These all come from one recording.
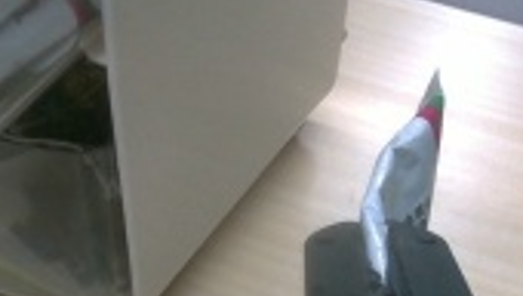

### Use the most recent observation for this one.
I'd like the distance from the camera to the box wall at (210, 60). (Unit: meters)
0.181

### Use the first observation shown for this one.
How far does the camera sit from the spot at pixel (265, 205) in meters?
0.264

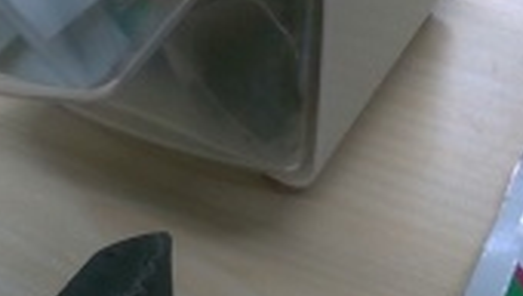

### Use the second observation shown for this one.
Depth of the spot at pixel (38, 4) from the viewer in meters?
0.091

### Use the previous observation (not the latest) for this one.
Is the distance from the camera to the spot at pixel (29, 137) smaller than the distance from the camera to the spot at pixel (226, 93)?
yes

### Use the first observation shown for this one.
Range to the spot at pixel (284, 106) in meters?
0.247

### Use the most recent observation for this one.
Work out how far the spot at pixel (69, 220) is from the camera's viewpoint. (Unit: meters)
0.209

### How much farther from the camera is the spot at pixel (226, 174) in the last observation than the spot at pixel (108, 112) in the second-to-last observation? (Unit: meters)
0.071

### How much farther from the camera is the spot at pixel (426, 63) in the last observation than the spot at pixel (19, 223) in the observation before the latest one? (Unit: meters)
0.091

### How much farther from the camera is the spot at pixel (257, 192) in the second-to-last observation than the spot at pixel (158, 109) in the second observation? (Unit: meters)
0.078

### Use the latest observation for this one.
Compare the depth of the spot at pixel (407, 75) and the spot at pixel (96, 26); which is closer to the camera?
spot at pixel (96, 26)

